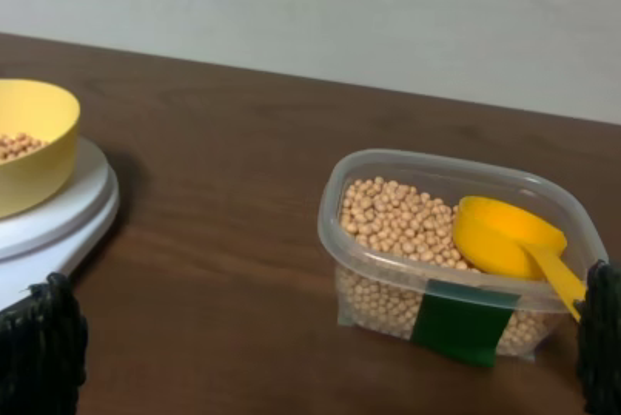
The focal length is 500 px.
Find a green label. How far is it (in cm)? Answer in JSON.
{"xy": [458, 329], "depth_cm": 27.2}
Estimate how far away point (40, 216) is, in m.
0.304
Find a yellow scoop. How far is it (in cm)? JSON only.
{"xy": [509, 242], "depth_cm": 27.0}
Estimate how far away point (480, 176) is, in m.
0.338
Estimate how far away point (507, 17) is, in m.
0.566
